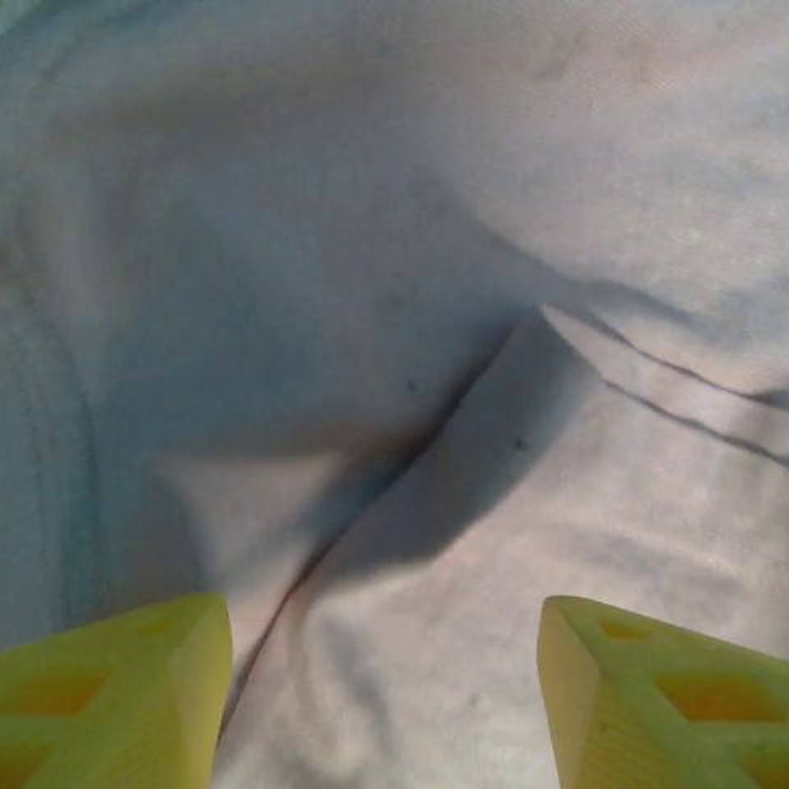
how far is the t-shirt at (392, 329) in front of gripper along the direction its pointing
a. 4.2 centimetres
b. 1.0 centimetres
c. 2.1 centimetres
a
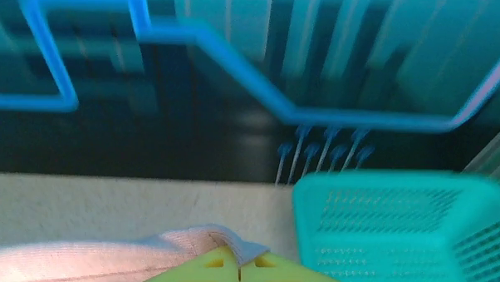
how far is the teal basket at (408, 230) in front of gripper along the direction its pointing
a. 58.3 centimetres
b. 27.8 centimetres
b
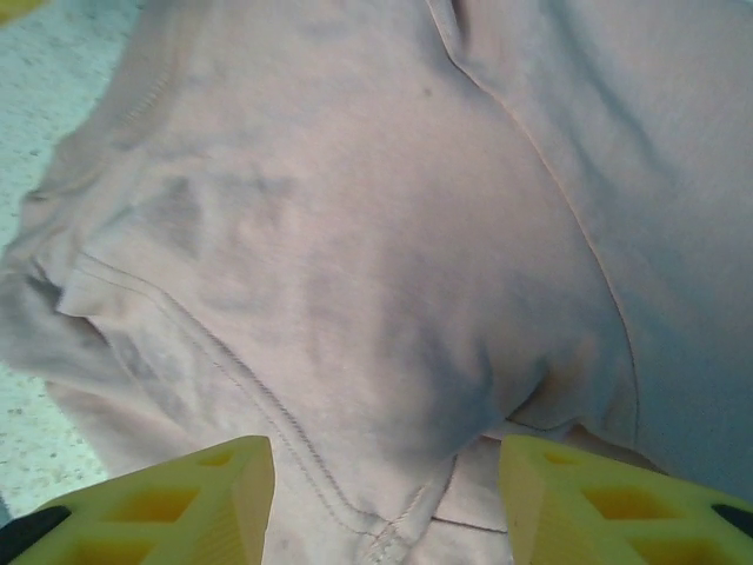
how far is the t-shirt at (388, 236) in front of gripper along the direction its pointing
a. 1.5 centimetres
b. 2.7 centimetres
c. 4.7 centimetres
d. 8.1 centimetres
d
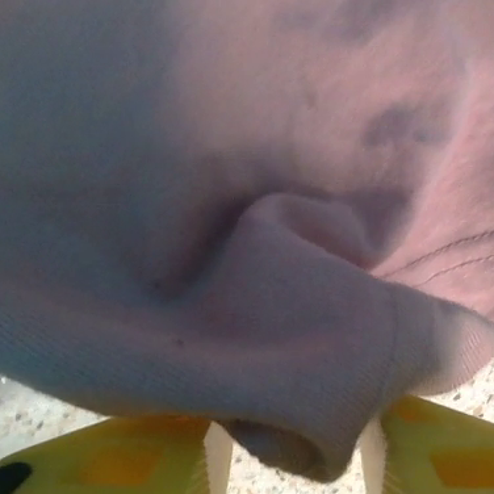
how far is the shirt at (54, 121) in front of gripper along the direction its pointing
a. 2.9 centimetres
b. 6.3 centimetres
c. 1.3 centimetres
a
